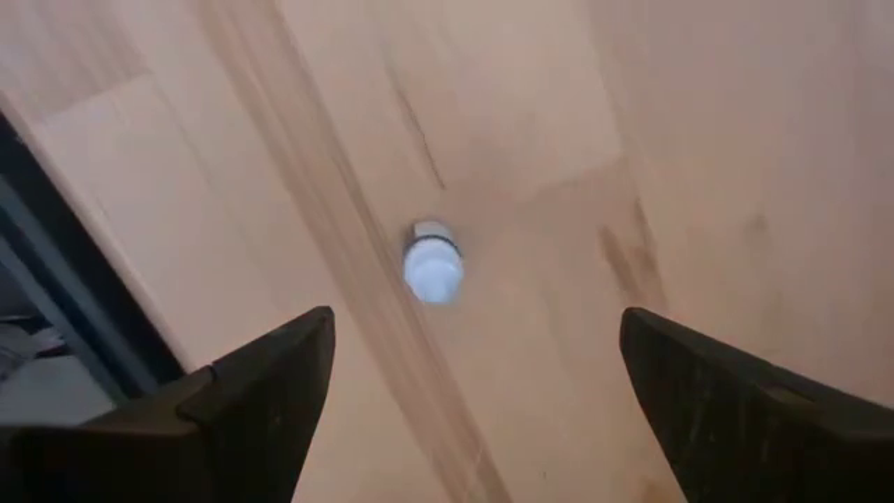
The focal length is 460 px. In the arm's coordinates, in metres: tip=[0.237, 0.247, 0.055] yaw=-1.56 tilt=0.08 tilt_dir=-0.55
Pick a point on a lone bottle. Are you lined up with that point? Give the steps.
Lone bottle: at (433, 263)
Going straight down, the gripper lands at: (467, 251)
Error right in the image ≈ -0.013 m
Error up in the image ≈ 0.002 m
Image right, in the arm's axes = (cos(yaw), sin(yaw)) = (cos(-1.56), sin(-1.56)) = (0.011, -1.000)
Image up, in the arm's axes = (-sin(yaw), cos(yaw)) = (1.000, 0.011)
Move = error right · image right + error up · image up = -0.013 · (0.011, -1.000) + 0.002 · (1.000, 0.011) = (0.002, 0.013) m
Goal = tip + move = (0.237, 0.247) + (0.002, 0.013) = (0.239, 0.260) m
Length of the move = √(0.002² + 0.013²) = 0.013 m
Lined up (within 0.02 m)? 0.013 < 0.02, so yes
